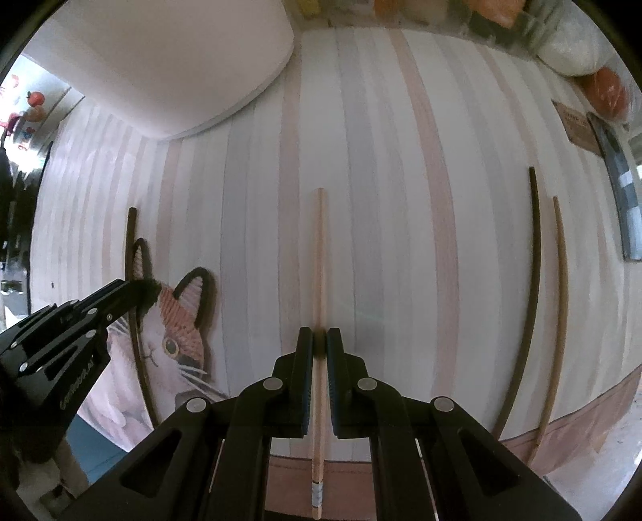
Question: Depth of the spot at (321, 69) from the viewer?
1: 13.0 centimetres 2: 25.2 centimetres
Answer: 1

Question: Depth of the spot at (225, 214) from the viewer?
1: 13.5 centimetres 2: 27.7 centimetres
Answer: 1

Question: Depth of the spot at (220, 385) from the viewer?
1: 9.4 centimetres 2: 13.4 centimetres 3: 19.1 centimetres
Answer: 2

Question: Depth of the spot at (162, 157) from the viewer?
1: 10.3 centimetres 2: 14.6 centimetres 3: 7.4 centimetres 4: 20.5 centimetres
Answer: 2

